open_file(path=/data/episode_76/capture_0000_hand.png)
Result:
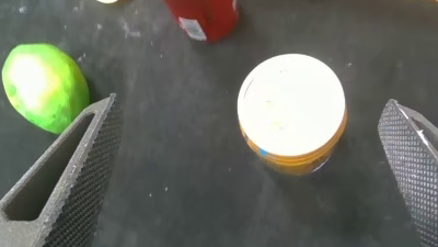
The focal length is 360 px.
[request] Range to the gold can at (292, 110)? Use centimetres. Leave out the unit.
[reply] 20
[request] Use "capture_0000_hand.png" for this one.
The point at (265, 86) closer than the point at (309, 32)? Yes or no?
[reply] Yes.
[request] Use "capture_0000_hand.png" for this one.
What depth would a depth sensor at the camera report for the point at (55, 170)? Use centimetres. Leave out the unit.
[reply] 9
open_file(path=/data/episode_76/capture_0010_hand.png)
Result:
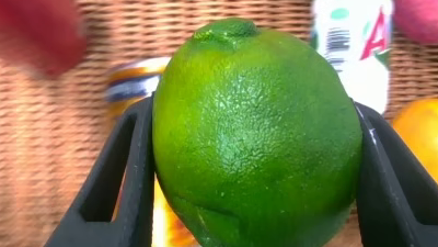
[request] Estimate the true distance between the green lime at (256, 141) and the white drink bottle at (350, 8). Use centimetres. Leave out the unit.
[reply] 16
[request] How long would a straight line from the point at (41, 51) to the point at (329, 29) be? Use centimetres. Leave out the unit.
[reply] 16
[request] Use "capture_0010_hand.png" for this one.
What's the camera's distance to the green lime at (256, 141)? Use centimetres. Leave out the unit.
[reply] 9
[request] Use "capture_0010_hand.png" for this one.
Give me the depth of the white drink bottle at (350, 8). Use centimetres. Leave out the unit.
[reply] 21
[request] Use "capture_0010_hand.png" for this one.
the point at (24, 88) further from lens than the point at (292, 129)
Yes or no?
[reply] Yes.
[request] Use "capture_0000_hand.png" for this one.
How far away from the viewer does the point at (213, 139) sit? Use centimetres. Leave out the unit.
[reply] 30
